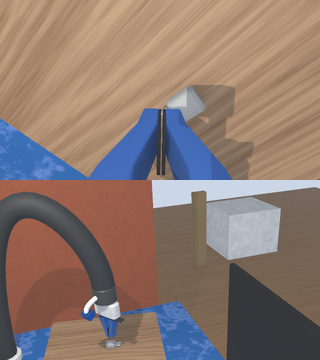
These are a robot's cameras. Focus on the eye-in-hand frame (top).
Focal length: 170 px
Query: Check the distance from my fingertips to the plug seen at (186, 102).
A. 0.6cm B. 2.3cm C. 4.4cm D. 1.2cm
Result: C
